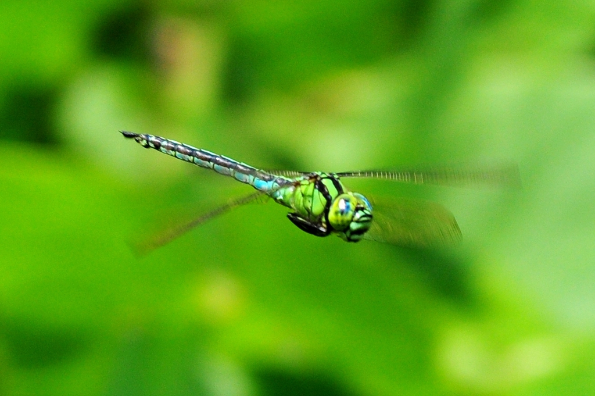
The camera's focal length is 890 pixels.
Less than 26 centimetres from the camera: is that where the spot at pixel (367, 281) is? -> yes
Work out how far the dragonfly is from the camera's viewpoint. I need it in centimetres. Roughly is fine. -> 16 centimetres
What depth would a depth sensor at the camera report for the spot at pixel (219, 326), in centimetres? Roughly is fine. -> 17 centimetres
Work out how far the spot at pixel (393, 254) is from the dragonfly at (334, 199). I need it in centimetres. Roughly is fine. -> 3 centimetres
Quick check: how far is the spot at pixel (219, 326) from the spot at pixel (348, 31), in centimetres? Roughly is fine. -> 9 centimetres
